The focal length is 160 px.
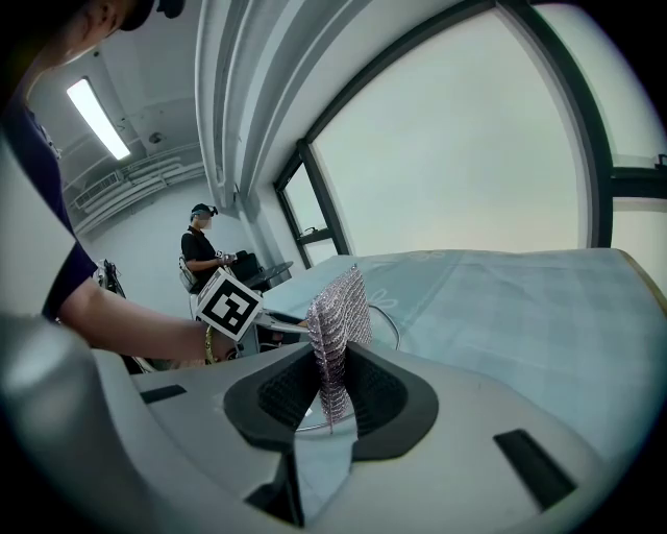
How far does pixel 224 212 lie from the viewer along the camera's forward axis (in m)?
2.530

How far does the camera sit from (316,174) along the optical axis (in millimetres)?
1291

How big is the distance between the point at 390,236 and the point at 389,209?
196 mm

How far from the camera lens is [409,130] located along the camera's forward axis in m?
0.637

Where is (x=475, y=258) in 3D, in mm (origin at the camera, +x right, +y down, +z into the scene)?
(446, -17, 381)

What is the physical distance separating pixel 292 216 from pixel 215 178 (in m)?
1.121

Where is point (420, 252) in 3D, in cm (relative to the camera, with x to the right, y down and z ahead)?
(36.7, -4.3, 59.1)

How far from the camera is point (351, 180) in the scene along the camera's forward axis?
1.122 meters

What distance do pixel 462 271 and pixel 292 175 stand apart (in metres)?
1.879

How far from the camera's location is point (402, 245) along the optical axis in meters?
1.026

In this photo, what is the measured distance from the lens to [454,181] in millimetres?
600

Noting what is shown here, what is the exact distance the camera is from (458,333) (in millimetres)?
208

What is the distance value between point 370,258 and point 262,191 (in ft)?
6.314

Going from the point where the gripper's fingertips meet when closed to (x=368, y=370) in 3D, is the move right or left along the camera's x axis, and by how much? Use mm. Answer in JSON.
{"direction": "right", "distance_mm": 27}

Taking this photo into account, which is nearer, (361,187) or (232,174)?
(361,187)

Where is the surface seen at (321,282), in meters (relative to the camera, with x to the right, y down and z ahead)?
(-0.042, 0.083, 0.696)

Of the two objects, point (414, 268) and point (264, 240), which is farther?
point (264, 240)

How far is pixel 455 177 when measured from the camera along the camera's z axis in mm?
587

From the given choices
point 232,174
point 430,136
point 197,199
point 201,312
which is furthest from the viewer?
point 197,199

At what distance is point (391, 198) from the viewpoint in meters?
0.935

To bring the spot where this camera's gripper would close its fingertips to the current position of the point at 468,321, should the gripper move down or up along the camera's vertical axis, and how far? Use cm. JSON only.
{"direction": "down", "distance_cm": 5.1}

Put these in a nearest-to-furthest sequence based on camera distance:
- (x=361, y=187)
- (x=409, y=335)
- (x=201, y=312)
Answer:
1. (x=201, y=312)
2. (x=409, y=335)
3. (x=361, y=187)

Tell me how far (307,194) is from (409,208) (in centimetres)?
113.5

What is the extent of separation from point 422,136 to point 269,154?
1298mm

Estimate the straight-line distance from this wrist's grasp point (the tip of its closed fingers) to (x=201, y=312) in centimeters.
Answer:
15.4

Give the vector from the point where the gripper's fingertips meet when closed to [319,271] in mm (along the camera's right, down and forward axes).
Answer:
(-58, -7, 768)

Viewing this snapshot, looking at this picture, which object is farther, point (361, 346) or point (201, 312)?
point (201, 312)
